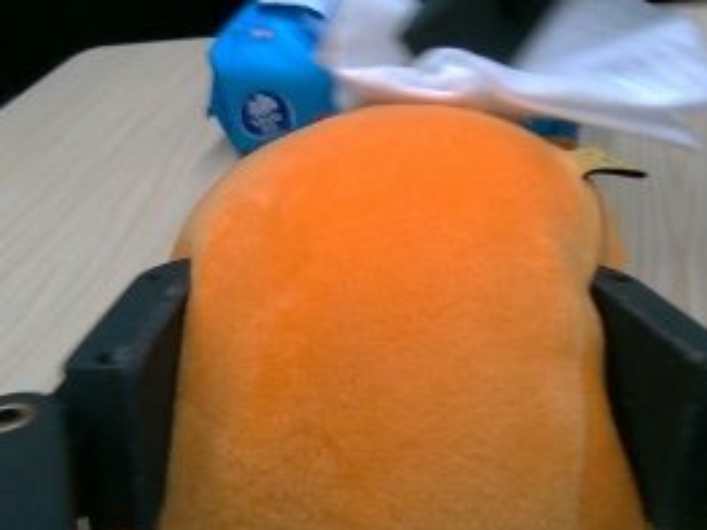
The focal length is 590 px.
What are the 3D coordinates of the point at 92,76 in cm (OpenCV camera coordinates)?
(-24.2, -17.4, 52.7)

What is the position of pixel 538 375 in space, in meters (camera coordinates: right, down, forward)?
(0.022, 0.013, 0.072)

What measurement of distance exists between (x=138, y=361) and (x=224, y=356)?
0.011 meters

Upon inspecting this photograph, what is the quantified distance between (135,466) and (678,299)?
0.220 metres

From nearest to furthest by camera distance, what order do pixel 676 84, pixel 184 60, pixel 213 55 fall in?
pixel 676 84 → pixel 213 55 → pixel 184 60

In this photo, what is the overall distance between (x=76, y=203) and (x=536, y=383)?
1.177 ft

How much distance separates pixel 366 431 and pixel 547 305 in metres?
0.029

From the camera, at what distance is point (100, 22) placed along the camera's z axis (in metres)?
1.182

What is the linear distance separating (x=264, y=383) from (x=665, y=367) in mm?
49

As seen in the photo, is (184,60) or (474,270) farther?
(184,60)

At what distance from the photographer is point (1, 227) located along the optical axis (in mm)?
360

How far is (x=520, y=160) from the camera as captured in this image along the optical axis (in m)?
0.085

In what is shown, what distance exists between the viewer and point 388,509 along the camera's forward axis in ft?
0.209

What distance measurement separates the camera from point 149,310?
0.254ft

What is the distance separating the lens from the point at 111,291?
0.293 metres

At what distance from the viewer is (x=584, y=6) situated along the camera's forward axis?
0.125 meters

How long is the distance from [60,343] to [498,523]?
0.260 meters

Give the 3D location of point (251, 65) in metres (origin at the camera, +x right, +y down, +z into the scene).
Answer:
(-0.057, -0.110, 0.320)

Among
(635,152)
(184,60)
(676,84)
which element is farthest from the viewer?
(184,60)

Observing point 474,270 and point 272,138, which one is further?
point 272,138

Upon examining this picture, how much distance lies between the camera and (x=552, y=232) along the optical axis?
8.1 centimetres

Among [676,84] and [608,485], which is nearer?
[608,485]

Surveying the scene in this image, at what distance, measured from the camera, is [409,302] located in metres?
0.073
